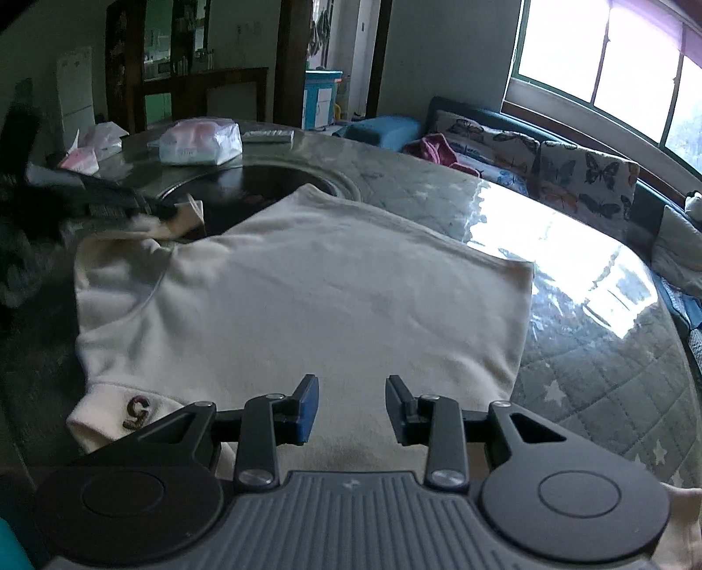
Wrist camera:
distance camera the cream sweatshirt at x=307, y=290
Give it in centimeters. -> I'd say 24.6 centimetres.
In three-dimensional space, how far apart are the round table at x=592, y=377 and the remote at x=268, y=136 (centimeters)? -> Approximately 62.7 centimetres.
depth from camera for the spot at x=249, y=422
Give it in centimeters. -> Its depth is about 8.4 centimetres.
Depth reading at the spot at x=103, y=290 (centimeters)? -> Roughly 21.6 centimetres from the viewpoint.
Find the depth of the spot at x=516, y=331. Give it in centimeters. -> That's 23.3 centimetres.
how far away is the round table at x=592, y=377 from the camera in this shot
Give it in centimeters. -> 21.5 centimetres, roughly.
Depth to the spot at x=330, y=437, please. Give it in centimeters. -> Maybe 16.1 centimetres.
